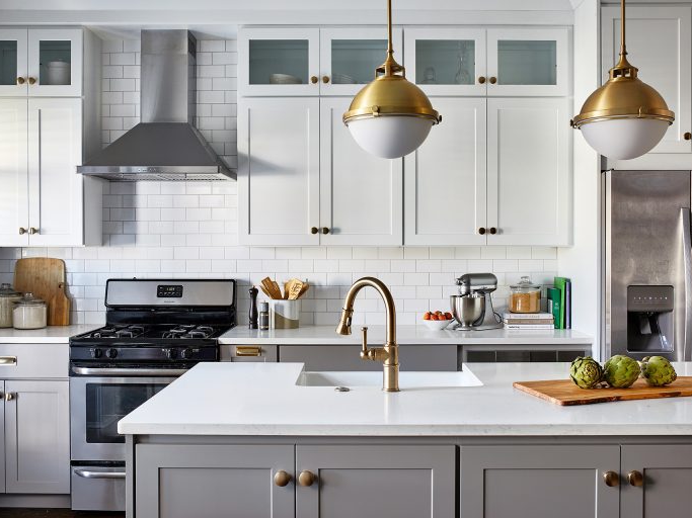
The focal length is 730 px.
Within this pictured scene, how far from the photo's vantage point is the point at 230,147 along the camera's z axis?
475 cm

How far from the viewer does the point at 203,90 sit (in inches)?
187

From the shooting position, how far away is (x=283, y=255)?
4791 millimetres

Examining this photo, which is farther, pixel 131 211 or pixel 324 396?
pixel 131 211

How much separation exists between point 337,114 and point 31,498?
2.85m

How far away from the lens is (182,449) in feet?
7.16

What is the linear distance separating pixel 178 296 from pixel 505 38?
2.59 m

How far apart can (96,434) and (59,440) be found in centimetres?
23

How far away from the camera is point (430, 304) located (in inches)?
189

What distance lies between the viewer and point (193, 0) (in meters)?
4.38

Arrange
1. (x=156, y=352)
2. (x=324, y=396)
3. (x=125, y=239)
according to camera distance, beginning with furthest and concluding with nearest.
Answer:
1. (x=125, y=239)
2. (x=156, y=352)
3. (x=324, y=396)

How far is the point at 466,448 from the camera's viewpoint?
2.18m

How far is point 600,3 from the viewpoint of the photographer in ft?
13.2

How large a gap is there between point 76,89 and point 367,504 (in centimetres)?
327

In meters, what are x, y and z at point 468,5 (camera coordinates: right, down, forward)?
(0.73, -1.52, 4.41)

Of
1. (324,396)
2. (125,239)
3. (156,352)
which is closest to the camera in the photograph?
(324,396)

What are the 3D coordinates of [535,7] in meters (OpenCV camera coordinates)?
(1.14, -1.51, 4.41)

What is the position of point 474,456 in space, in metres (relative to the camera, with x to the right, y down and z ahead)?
(0.38, 0.59, 2.19)

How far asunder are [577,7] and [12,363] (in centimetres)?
385

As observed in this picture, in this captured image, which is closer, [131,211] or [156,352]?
[156,352]

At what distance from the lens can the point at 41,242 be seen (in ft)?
14.4

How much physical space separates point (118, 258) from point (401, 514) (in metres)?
3.16

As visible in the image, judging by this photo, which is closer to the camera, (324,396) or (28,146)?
(324,396)
